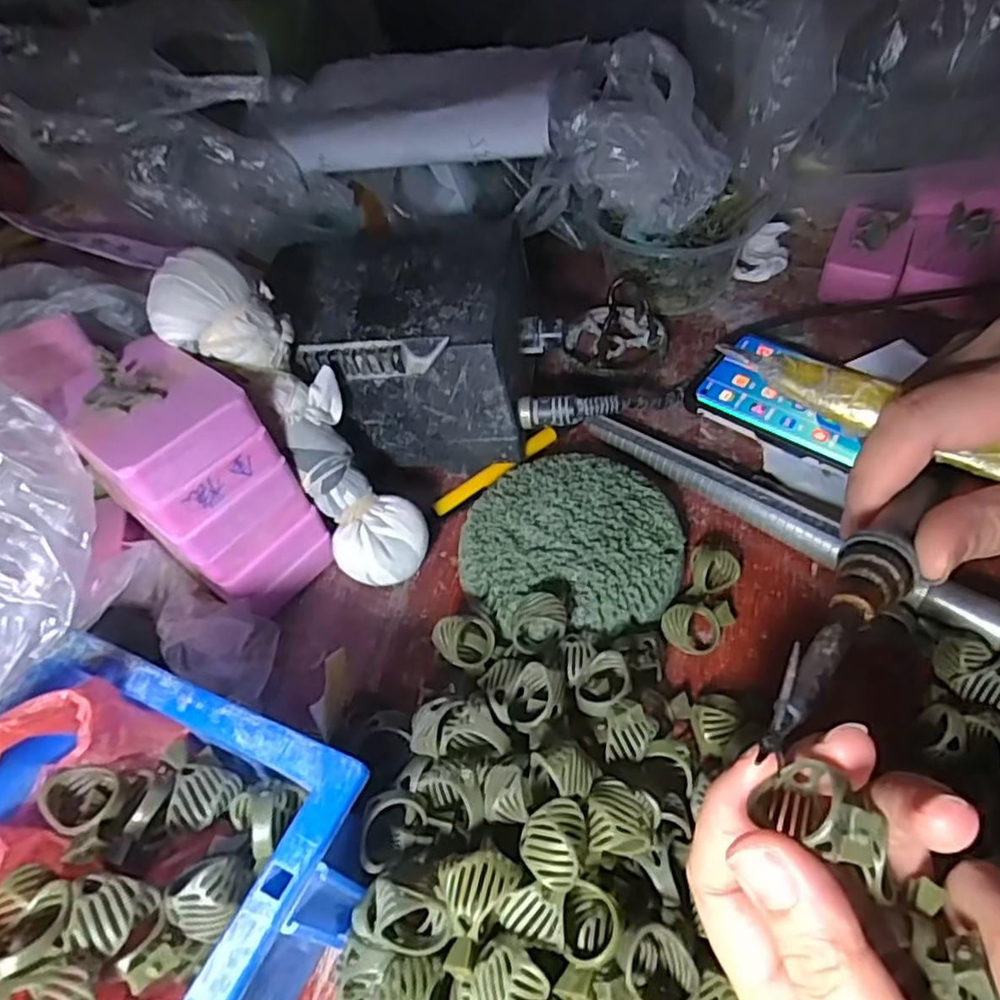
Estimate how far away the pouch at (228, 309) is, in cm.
28.0
